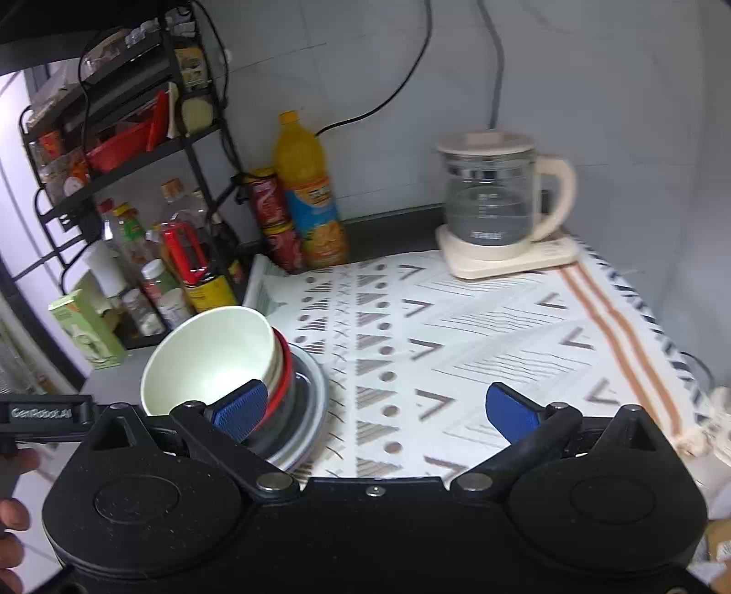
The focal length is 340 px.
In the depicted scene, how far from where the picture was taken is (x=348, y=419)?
0.36 m

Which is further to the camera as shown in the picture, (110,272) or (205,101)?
(110,272)

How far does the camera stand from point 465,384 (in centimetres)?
36.4

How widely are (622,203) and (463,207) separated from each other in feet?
1.69

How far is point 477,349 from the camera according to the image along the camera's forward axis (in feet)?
1.30

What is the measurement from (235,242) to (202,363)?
0.932ft

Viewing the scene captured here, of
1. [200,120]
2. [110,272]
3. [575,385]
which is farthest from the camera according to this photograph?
[110,272]

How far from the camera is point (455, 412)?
1.114ft

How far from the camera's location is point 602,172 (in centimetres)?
58.8

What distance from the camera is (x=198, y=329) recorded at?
334 mm

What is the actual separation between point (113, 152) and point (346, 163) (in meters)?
0.40

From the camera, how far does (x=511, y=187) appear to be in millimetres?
417

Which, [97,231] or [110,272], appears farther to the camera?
[97,231]

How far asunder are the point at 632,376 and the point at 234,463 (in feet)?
1.38

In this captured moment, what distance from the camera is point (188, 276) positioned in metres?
0.45

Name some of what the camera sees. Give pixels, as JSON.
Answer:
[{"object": "glass kettle", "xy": [494, 197]}]

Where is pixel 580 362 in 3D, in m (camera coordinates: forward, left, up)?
(0.346, -0.242, -0.073)

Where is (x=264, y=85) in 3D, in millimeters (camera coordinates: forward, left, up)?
(464, 185, 361)
